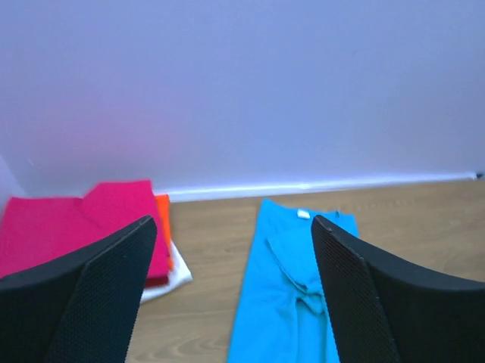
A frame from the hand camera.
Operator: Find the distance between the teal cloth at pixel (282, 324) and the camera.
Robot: about 0.486 metres
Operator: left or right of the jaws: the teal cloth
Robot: right
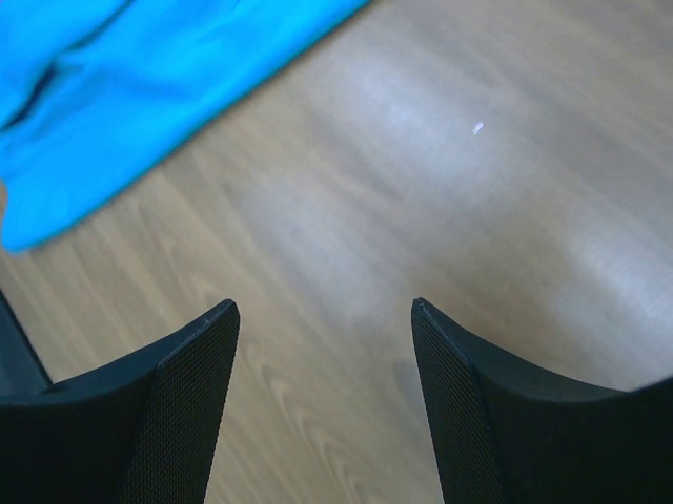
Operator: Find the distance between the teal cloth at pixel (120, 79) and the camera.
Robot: about 0.311 metres
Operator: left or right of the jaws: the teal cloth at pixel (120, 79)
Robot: left
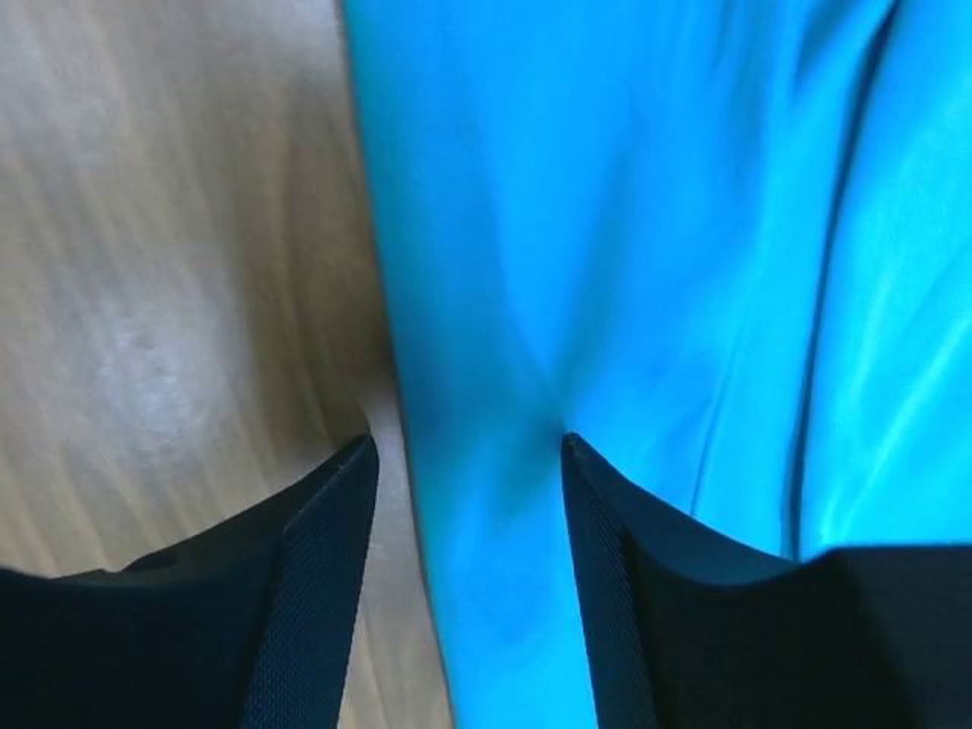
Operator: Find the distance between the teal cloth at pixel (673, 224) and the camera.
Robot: about 0.144 metres
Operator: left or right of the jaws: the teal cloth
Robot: right
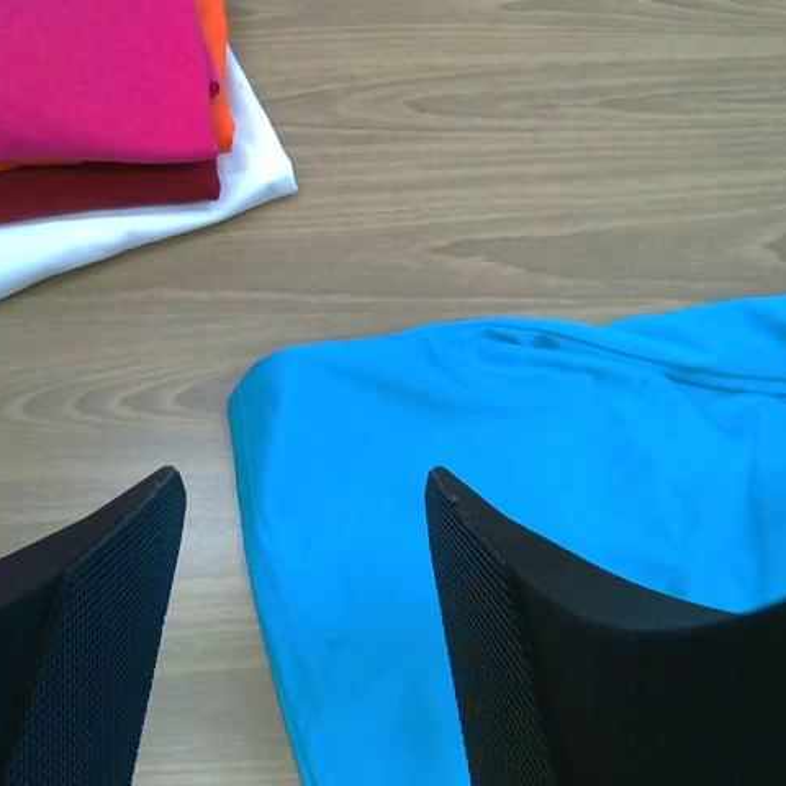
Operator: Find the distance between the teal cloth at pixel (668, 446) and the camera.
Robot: about 0.322 metres
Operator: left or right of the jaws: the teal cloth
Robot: right
